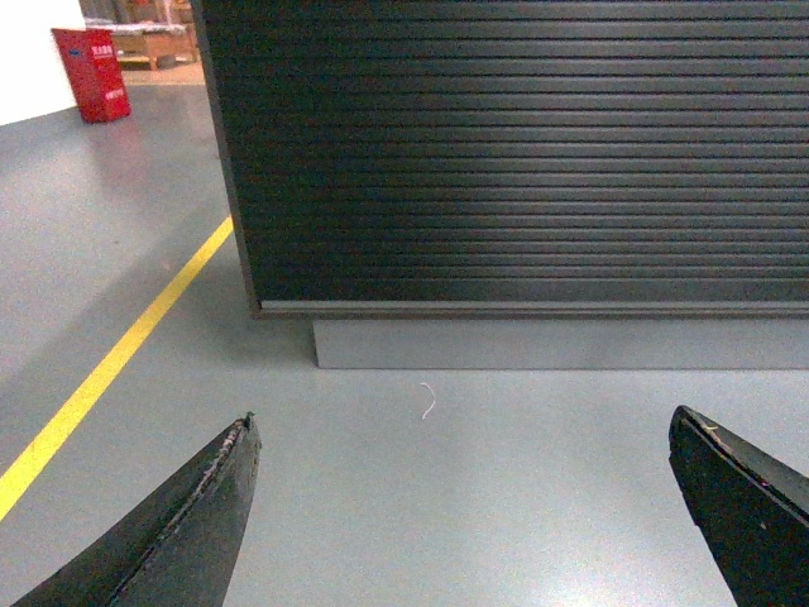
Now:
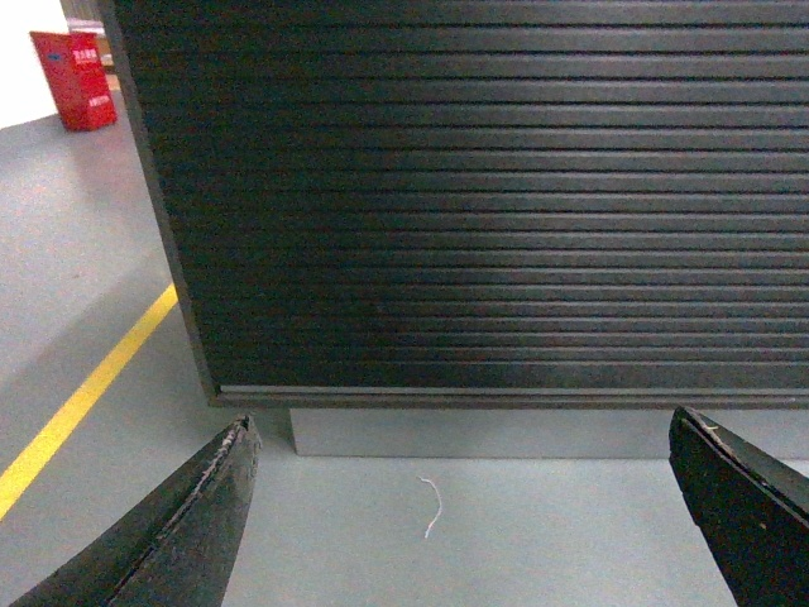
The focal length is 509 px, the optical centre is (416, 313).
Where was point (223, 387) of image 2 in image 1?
[263, 303]
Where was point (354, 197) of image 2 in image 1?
[369, 146]
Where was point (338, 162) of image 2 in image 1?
[357, 119]
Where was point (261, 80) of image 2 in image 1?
[302, 57]
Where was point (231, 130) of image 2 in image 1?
[279, 95]
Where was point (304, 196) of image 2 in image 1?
[331, 145]
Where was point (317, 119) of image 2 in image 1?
[343, 86]
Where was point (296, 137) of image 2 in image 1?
[327, 100]
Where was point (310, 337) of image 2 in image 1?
[333, 260]
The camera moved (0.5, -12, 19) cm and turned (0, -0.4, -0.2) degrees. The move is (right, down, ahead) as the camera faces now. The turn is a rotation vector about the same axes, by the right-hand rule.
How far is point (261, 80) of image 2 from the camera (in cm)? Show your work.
Same point in image 1: (302, 57)
Lens distortion: small
With the camera's turn undone = (302, 57) rotated by (0, 0.4, 0.2) degrees = (307, 57)
Disparity in x = 307 - 261 = 46 px
Pixels from centre = 307 - 416 = -109 px
Depth = (focal length × move right - pixels from centre × move ahead) / disparity = (509 × 0.5 - (-109) × 19) / 46 = (254.5 - (-2071)) / 46 = 2325.5 / 46 = 50.6 cm
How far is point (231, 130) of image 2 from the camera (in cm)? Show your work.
Same point in image 1: (279, 95)
Lens distortion: small
With the camera's turn undone = (279, 95) rotated by (0, 0.4, 0.2) degrees = (284, 95)
Disparity in x = 284 - 231 = 53 px
Pixels from centre = 284 - 416 = -132 px
Depth = (focal length × move right - pixels from centre × move ahead) / disparity = (509 × 0.5 - (-132) × 19) / 53 = (254.5 - (-2508)) / 53 = 2762.5 / 53 = 52.1 cm
